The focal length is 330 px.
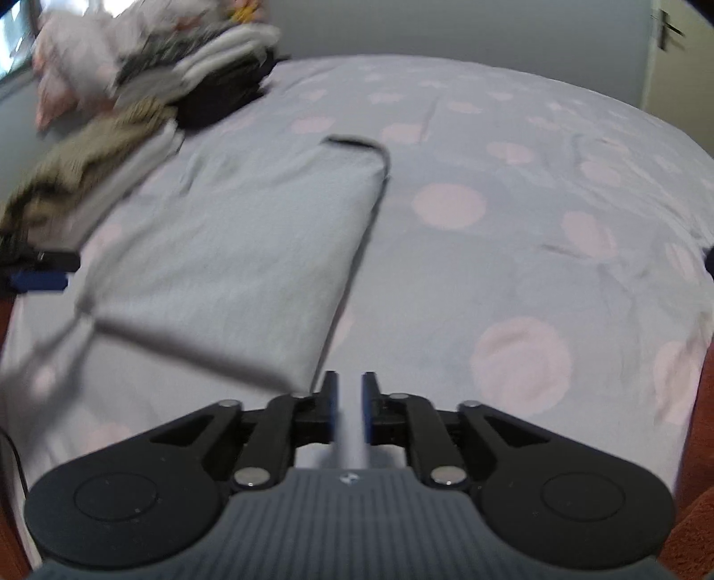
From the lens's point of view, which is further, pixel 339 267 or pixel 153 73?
pixel 153 73

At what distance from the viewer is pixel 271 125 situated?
48.3 centimetres

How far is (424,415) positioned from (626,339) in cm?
21.3

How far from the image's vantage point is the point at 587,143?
1.345 feet

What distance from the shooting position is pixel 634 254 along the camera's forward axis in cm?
24.4

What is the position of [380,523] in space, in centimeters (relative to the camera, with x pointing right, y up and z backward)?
(0.5, -3.6, -4.4)

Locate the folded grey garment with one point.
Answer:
(250,249)

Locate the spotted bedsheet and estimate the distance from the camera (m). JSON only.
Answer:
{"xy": [512, 222], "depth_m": 0.275}

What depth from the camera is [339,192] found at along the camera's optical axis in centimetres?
27.6

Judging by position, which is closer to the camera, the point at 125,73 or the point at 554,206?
the point at 554,206

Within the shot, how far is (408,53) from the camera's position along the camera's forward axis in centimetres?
147.4

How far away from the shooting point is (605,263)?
235mm

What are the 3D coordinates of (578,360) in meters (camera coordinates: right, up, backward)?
(0.150, -0.040, -0.180)

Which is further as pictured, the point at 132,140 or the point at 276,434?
the point at 132,140

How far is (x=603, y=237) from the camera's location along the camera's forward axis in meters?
0.26

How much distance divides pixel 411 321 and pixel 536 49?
189.9 cm

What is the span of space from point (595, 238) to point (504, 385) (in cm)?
20.2

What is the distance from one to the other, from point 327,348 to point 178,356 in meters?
0.11

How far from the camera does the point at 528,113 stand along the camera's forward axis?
49.2cm
